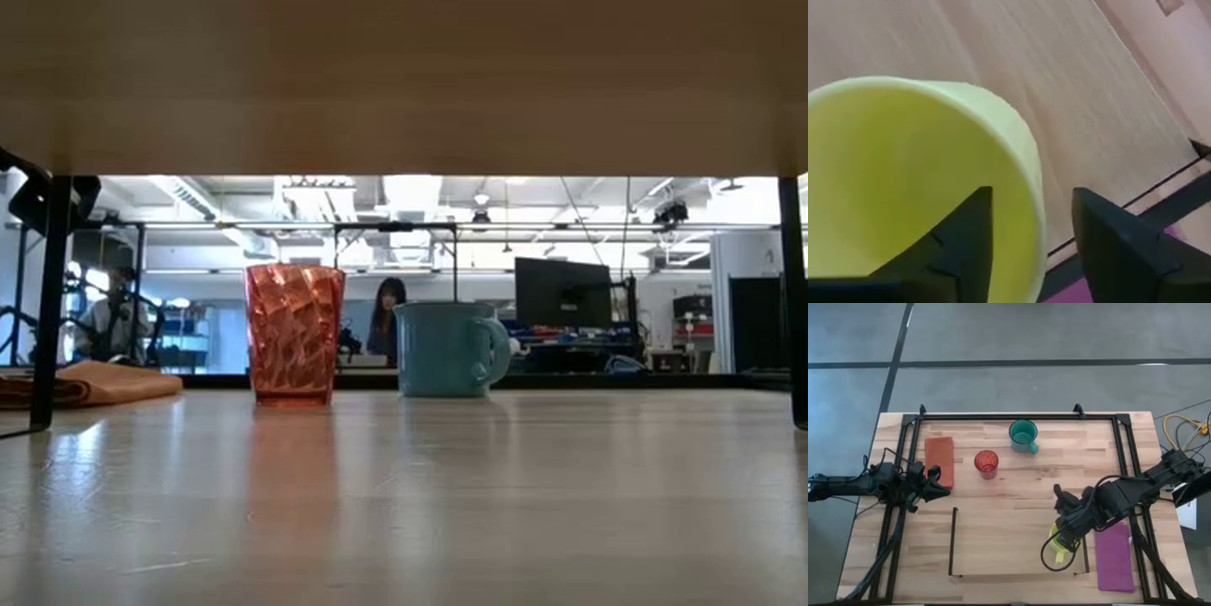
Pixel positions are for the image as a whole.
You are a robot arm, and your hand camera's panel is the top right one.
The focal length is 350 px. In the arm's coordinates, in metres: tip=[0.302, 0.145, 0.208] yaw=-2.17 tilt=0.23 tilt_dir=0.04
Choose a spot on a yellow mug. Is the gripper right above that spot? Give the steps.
Yellow mug: at (890, 192)
Spot straight below the gripper: (1050, 155)
Offset right in the image ≈ -0.062 m
Offset up in the image ≈ -0.006 m
Image right, in the arm's axes = (cos(yaw), sin(yaw)) = (cos(-2.17), sin(-2.17)) = (-0.564, -0.826)
Image up, in the arm's axes = (-sin(yaw), cos(yaw)) = (0.826, -0.564)
Move = offset right × image right + offset up × image up = -0.062 × (-0.564, -0.826) + (-0.006) × (0.826, -0.564) = (0.030, 0.055) m
New position = tip + move = (0.302, 0.145) + (0.030, 0.055) = (0.332, 0.200) m
Length of the move = √(0.030² + 0.055²) = 0.063 m
Lined up (within 0.02 m)? 0.063 ≥ 0.02, so no
